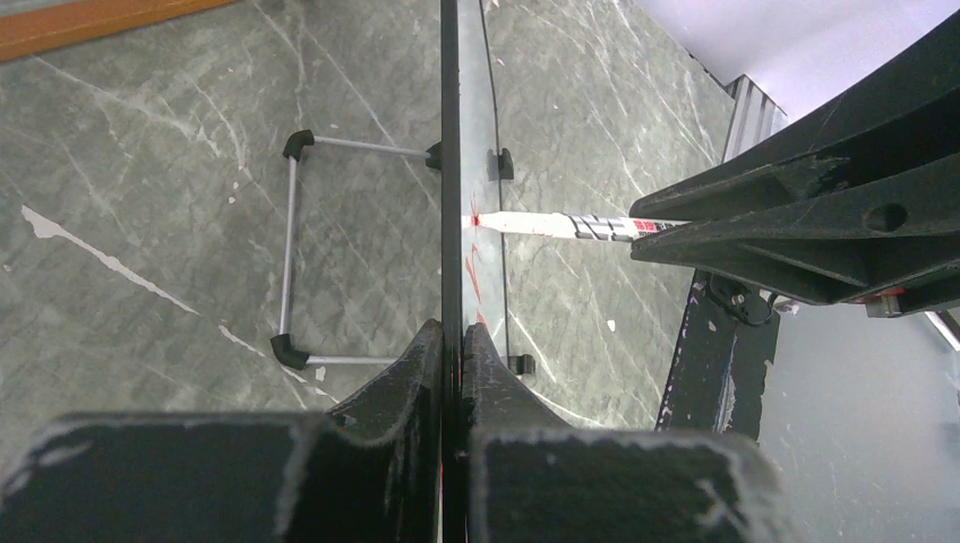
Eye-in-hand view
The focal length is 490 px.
the marker located at column 551, row 225 left-right relation to gripper ... right
the marker located at column 551, row 225 forward offset from the gripper tips along the approach axis (metres) ... 0.05
